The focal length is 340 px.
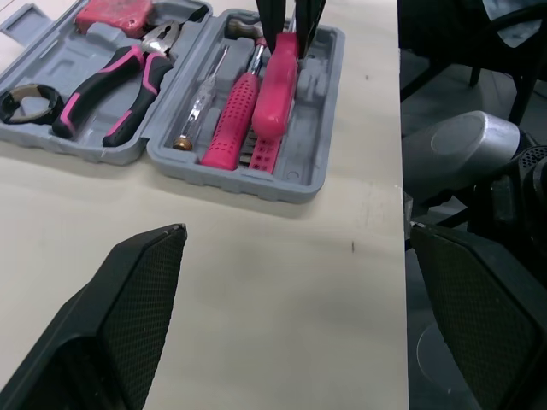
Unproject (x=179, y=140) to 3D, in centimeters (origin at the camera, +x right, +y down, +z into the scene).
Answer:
(-6.4, -4.4, 22.7)

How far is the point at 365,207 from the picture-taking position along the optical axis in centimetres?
23.3

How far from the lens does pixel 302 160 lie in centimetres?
23.8

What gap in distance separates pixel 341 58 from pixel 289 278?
8.08 inches

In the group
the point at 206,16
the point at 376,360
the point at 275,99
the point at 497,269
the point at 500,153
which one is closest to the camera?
the point at 497,269

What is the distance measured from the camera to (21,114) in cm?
23.7

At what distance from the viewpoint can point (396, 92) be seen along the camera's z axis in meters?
0.305

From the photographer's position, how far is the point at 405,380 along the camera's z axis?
0.585ft

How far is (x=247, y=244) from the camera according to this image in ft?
0.683

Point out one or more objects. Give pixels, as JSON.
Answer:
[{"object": "slim clear screwdriver", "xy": [202, 110]}]

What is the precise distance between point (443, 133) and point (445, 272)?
0.363 m

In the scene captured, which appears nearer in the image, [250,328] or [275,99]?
[250,328]

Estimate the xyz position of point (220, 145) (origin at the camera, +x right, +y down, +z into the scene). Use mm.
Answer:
(-37, -41, 227)

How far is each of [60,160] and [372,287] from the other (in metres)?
0.225

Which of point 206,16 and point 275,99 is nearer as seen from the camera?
point 275,99

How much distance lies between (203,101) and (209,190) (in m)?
0.075

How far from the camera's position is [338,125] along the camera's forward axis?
0.275 metres

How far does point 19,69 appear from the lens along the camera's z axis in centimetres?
25.6
